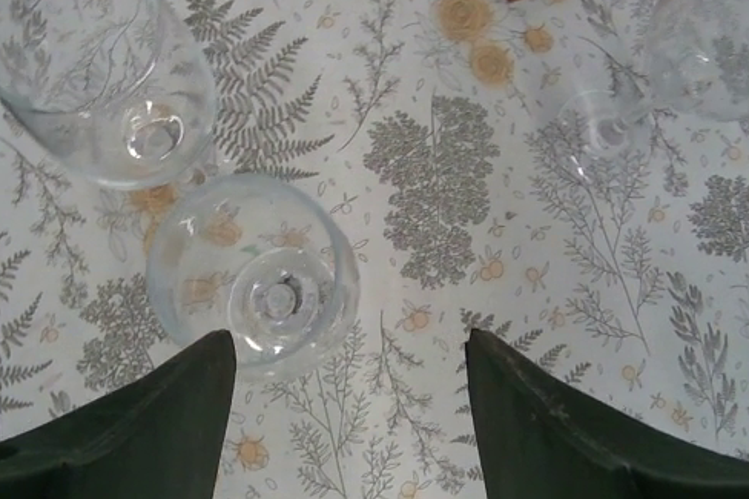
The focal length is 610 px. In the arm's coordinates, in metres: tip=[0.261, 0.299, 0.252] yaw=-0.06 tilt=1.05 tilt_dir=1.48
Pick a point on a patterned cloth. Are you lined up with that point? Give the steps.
Patterned cloth: pixel (650, 290)
Going straight down, the gripper lands at: (336, 363)
Error right in the image ≈ 0.207 m
Error up in the image ≈ 0.046 m
Image right, in the arm's axes = (cos(yaw), sin(yaw)) = (cos(-0.06), sin(-0.06)) = (0.998, -0.060)
Image up, in the arm's axes = (-sin(yaw), cos(yaw)) = (0.060, 0.998)
Move = error right × image right + error up × image up = 0.207 × (0.998, -0.060) + 0.046 × (0.060, 0.998) = (0.209, 0.033) m
Target = tip + move = (0.261, 0.299) + (0.209, 0.033) = (0.470, 0.332) m
Length of the move = √(0.209² + 0.033²) = 0.212 m
Lined up (within 0.02 m)? 0.212 ≥ 0.02, so no
